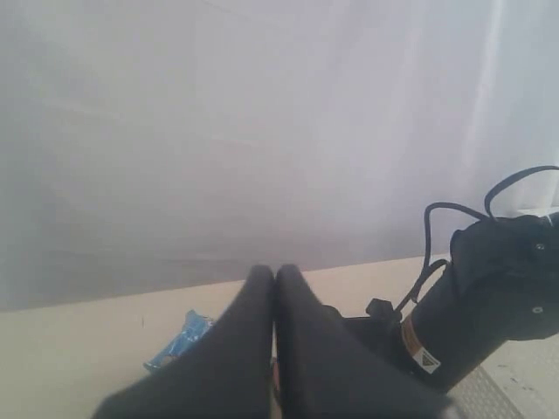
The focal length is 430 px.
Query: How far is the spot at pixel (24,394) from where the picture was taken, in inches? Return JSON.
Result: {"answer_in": 17.9}
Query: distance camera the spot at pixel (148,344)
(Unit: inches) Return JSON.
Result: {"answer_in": 22.1}
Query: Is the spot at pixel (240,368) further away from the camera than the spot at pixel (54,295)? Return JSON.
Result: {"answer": false}
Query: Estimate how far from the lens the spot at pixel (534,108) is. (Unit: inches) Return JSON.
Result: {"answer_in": 45.5}
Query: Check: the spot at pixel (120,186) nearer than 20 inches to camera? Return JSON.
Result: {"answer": false}
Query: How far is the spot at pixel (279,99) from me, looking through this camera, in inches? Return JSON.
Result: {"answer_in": 34.5}
